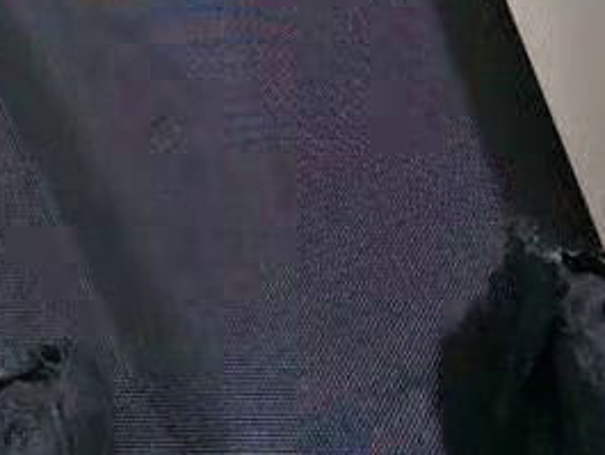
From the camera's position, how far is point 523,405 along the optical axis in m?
0.097

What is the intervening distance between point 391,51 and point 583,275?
0.050 metres

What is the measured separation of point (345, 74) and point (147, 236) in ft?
0.113

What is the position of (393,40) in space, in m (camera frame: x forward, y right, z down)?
(0.127, 0.012, -0.025)

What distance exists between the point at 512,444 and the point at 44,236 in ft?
0.211

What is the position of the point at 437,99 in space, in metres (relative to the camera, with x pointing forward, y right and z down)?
(0.122, 0.017, -0.016)

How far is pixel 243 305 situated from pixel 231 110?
28mm

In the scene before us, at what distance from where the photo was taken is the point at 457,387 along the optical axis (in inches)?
4.18

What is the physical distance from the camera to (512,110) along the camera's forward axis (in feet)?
0.395

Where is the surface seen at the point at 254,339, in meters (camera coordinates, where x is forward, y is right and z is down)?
(0.110, -0.006, 0.013)

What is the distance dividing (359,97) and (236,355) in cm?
3.9

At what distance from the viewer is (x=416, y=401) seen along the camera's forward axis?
10.6 cm

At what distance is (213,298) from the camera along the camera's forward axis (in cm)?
11.3

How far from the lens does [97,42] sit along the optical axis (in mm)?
132

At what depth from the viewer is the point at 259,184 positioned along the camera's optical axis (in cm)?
12.0

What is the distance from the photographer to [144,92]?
0.128 meters

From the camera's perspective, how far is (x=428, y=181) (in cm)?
11.8
